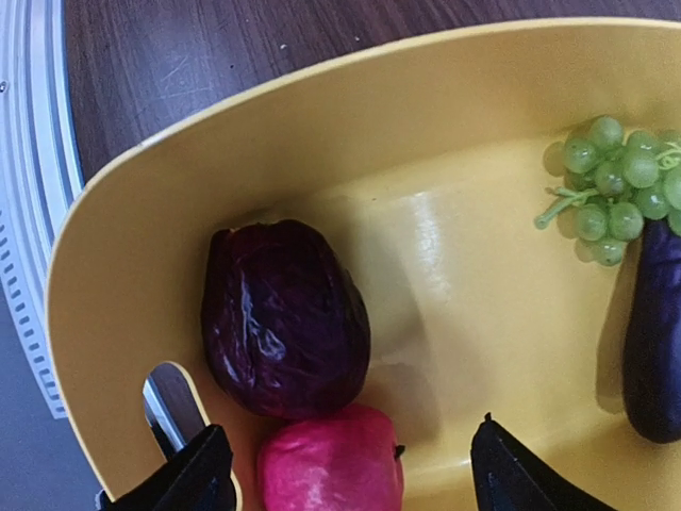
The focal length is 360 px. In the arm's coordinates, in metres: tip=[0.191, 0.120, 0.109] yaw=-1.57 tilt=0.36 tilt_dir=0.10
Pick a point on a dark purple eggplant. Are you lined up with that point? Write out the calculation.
Dark purple eggplant: at (651, 361)
Where the gripper would land: (355, 387)
Offset right in the image ~ 0.152 m
Offset up in the image ~ -0.006 m, after correcting for the viewing angle (in raw pixels, the point is above the landing spot)
Image right, in the arm's axes = (cos(yaw), sin(yaw)) = (cos(-1.57), sin(-1.57)) = (0.001, -1.000)
Image up, in the arm's axes = (-sin(yaw), cos(yaw)) = (1.000, 0.001)
Move = offset right * image right + offset up * image up = 0.152 * (0.001, -1.000) + (-0.006) * (1.000, 0.001) = (-0.006, -0.152) m
Target = tip + move = (0.191, 0.120) + (-0.006, -0.152) = (0.185, -0.032) m
Distance to move = sqrt((-0.006)**2 + (-0.152)**2) = 0.152 m
Lined up (within 0.02 m)? 0.152 >= 0.02, so no
